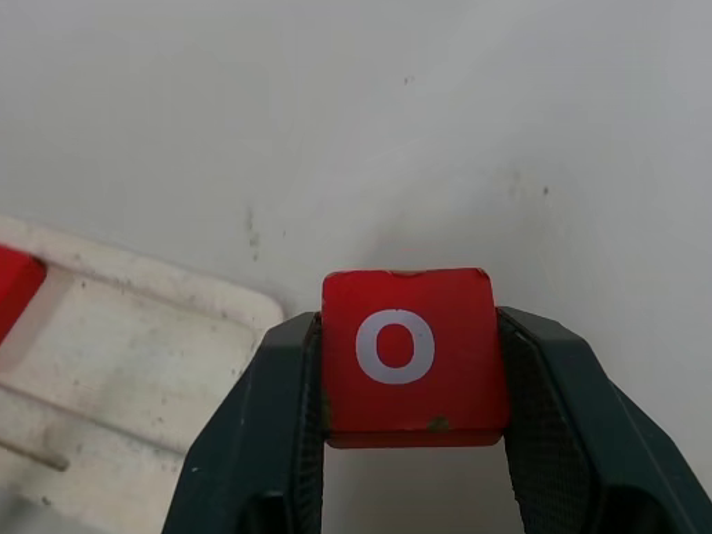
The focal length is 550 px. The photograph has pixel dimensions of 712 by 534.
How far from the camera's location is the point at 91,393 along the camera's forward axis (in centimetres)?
12.7

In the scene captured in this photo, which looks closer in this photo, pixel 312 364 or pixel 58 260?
pixel 312 364

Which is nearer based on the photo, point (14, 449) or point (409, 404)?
point (409, 404)

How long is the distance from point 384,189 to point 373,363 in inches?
2.90

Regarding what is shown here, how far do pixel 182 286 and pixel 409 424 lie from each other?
0.257 feet

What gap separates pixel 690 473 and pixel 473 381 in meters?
0.032

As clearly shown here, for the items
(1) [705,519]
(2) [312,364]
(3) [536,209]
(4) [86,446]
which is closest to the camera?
(1) [705,519]

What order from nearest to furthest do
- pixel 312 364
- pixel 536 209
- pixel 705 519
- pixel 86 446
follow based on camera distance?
pixel 705 519, pixel 312 364, pixel 86 446, pixel 536 209

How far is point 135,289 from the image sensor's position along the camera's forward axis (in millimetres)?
140

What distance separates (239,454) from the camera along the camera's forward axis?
62mm

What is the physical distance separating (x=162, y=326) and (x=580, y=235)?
0.108 metres

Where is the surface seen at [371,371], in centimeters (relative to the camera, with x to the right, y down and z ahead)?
(0.3, 1.7, 8.8)

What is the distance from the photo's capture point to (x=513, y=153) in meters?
0.156

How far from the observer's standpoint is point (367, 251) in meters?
0.143

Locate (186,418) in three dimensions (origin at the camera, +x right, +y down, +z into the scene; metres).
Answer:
(-0.038, 0.034, 0.123)

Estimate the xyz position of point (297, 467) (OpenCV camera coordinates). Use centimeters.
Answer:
(-0.7, 2.3, 6.1)

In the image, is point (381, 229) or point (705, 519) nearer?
point (705, 519)

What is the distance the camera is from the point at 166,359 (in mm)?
130

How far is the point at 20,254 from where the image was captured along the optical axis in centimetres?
13.9

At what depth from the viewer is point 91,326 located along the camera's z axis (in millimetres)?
135

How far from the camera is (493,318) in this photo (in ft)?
0.299

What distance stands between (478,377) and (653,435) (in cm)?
2.8

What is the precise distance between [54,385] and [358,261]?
0.079m
